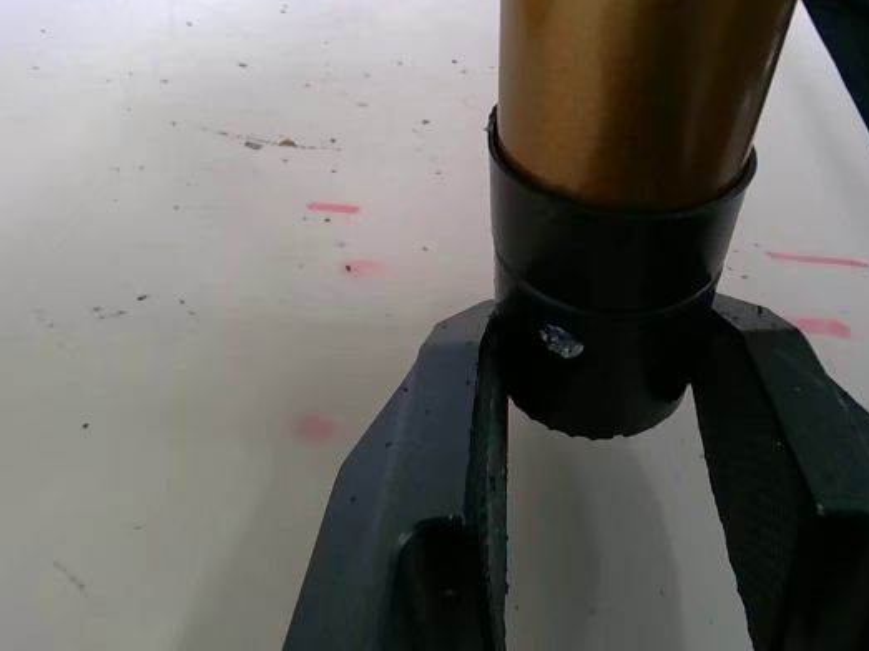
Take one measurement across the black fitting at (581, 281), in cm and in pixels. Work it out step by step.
True span ~ 2.7 cm
Edge pixels: (495, 268), (712, 302)
Apparent span = sqrt((712 - 495)**2 + (302 - 268)**2) = 220 px
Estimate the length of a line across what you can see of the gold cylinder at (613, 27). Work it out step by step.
True span ~ 2.6 cm
Edge pixels: (502, 25), (785, 32)
Apparent span = sqrt((785 - 502)**2 + (32 - 25)**2) = 283 px
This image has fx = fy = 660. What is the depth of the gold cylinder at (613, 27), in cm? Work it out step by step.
Distance from the camera = focal length * true span / apparent span = 660 * 2.6 / 283 = 6.1 cm
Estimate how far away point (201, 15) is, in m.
0.192
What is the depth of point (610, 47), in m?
0.057
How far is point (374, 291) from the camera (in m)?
0.126
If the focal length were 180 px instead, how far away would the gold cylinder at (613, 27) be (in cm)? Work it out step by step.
Distance from the camera = focal length * true span / apparent span = 180 * 2.6 / 283 = 1.7 cm
